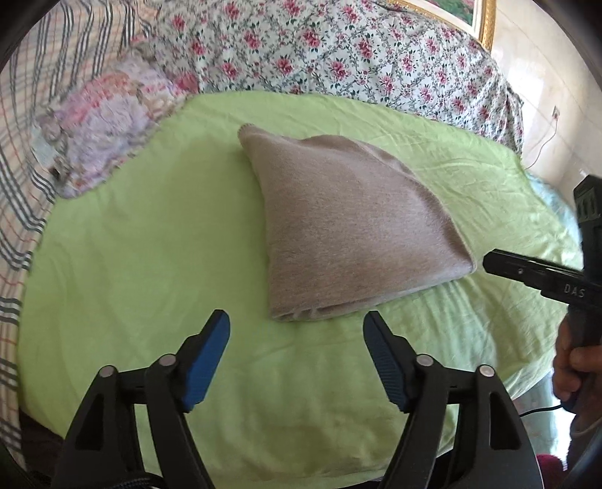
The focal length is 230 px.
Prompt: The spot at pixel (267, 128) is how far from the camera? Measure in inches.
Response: 16.7 in

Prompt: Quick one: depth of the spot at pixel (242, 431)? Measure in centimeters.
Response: 12.1 cm

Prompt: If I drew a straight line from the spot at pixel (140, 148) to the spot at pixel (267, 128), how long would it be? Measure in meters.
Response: 0.277 m

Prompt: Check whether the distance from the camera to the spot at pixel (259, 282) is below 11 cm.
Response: no

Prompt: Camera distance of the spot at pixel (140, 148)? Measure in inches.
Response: 14.5 in

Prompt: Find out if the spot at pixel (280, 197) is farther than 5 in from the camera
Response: yes

